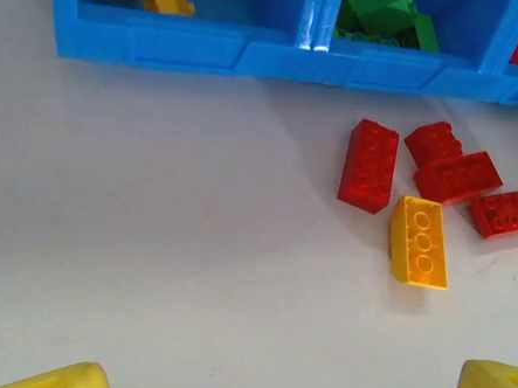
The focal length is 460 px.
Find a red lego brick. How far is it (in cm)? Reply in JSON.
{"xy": [372, 150], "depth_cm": 32.9}
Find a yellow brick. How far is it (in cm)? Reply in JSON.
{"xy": [416, 231], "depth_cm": 31.8}
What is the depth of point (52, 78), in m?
0.291
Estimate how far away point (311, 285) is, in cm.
29.7
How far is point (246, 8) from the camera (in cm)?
36.2
